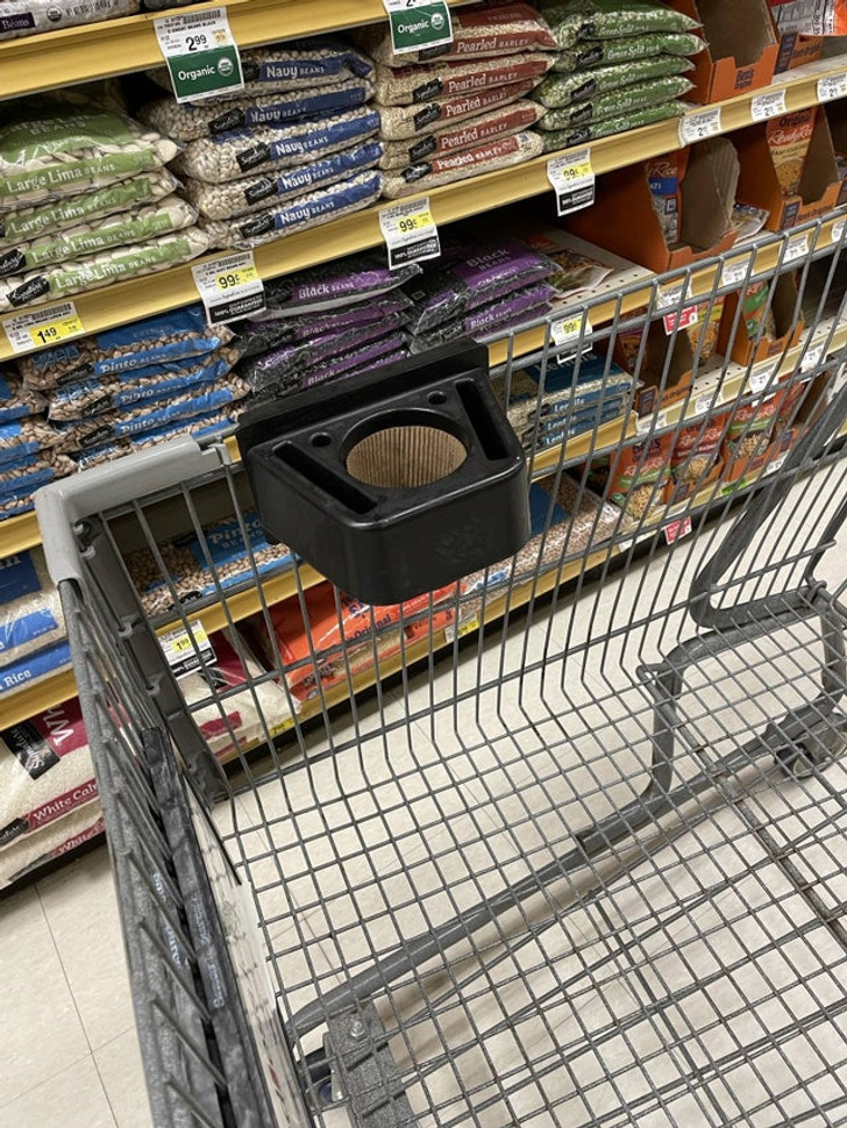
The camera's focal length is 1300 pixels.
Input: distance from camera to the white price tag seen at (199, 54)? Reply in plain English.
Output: The depth is 98.6 cm.
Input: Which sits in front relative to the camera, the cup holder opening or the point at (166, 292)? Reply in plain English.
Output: The nearer one is the cup holder opening.
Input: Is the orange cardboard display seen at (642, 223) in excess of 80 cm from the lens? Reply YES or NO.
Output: YES
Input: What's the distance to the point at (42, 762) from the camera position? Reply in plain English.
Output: Roughly 126.1 cm from the viewpoint.
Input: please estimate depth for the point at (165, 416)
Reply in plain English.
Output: It's about 119.0 cm away.
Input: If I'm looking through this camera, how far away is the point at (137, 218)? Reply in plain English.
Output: I'd say 106.1 cm.
